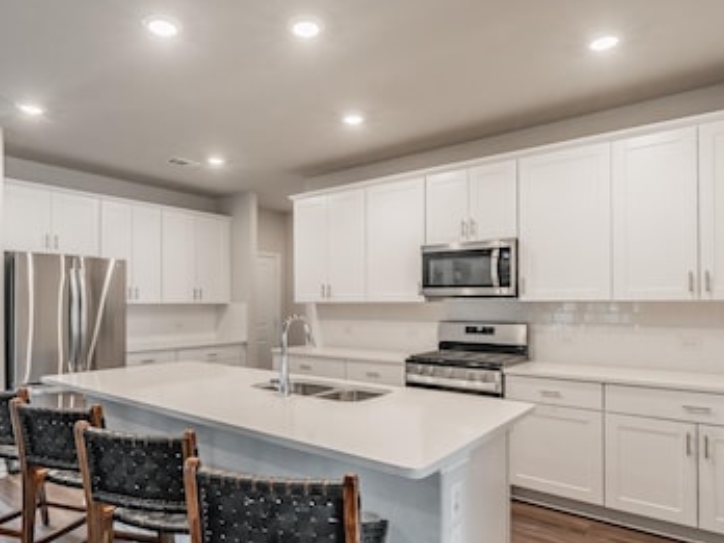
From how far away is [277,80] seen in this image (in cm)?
319

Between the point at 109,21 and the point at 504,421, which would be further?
the point at 109,21

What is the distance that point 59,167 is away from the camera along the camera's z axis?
16.5 feet

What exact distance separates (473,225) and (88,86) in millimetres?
2762

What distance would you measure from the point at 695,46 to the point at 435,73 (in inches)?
52.1

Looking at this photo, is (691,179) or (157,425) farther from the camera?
(691,179)

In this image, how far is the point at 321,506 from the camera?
130cm

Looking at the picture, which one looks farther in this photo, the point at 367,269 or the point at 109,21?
the point at 367,269

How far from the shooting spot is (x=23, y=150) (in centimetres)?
453

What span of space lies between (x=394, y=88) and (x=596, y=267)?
1.74 m

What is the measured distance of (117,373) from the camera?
3.11 metres

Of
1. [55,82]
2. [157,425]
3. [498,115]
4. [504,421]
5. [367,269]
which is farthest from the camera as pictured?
[367,269]

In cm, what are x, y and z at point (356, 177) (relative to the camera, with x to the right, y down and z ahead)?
(-7, -90, 525)

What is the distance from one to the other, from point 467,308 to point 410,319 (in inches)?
24.0

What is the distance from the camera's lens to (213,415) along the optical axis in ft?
6.53

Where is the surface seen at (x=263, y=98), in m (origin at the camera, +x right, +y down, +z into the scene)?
(-0.65, -1.10, 3.46)

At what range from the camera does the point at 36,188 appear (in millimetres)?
4486

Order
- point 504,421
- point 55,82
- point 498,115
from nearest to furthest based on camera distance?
point 504,421 → point 55,82 → point 498,115

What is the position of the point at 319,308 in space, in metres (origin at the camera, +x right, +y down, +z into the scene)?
(-0.47, 0.41, 5.53)

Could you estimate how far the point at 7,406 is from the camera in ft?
7.98

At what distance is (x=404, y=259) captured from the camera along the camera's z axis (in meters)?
4.50

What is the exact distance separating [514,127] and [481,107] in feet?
1.82

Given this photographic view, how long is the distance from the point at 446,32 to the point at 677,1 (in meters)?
0.99
